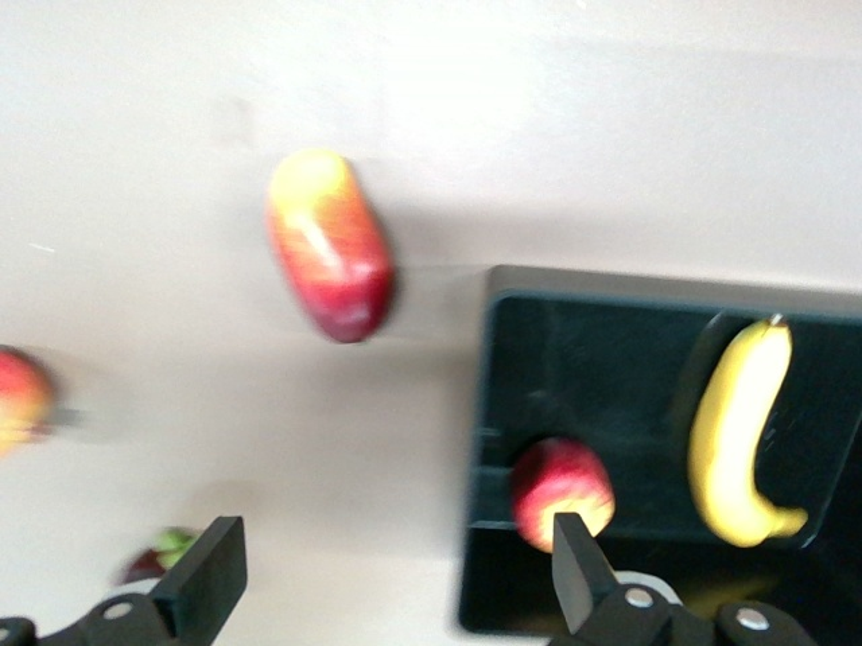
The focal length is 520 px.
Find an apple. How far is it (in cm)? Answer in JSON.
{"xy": [558, 477], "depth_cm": 35.3}
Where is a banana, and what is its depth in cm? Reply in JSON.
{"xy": [734, 510], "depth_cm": 38.2}
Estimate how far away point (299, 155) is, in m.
0.34
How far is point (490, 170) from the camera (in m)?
0.34
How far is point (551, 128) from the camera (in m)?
0.33
